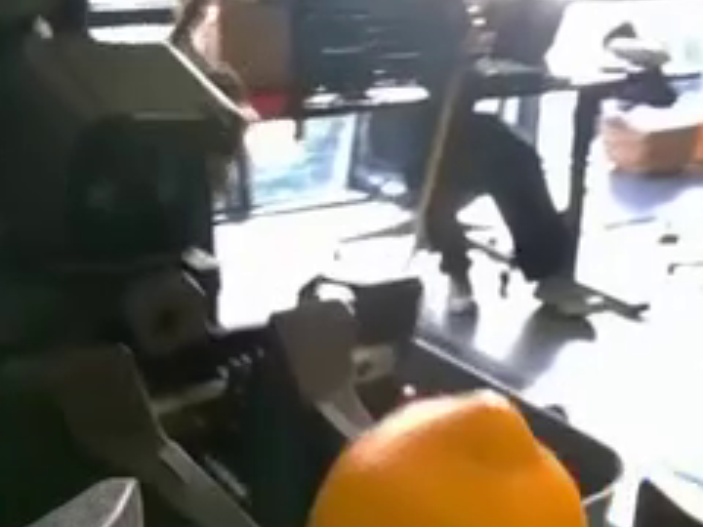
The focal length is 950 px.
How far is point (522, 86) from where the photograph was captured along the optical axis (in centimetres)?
269.6

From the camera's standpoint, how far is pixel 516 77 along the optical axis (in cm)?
267.5

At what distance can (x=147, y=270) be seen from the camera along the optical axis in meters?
0.23

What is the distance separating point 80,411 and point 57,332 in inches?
1.28

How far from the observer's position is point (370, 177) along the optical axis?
3028mm

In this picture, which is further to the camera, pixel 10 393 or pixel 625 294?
pixel 625 294

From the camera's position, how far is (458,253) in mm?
2978

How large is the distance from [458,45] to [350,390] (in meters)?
2.34

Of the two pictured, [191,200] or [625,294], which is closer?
[191,200]

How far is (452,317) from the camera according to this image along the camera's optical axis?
301.0 centimetres

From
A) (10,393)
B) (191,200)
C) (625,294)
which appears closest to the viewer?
(10,393)

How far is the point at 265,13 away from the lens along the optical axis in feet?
7.08

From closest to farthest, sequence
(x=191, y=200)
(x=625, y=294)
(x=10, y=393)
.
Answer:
(x=10, y=393), (x=191, y=200), (x=625, y=294)

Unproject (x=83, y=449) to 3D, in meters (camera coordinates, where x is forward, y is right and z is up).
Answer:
(0.185, -0.053, -0.037)

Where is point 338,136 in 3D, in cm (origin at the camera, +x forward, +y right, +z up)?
(321.1, -4.7, 41.3)

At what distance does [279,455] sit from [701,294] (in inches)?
125.83

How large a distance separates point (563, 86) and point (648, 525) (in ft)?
9.30

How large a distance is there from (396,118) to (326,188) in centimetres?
68.9

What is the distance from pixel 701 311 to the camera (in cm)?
306.0

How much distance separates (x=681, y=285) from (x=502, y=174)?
830 millimetres

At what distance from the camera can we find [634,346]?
2796 mm

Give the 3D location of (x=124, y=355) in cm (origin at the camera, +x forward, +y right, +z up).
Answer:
(20.6, -4.9, -2.0)
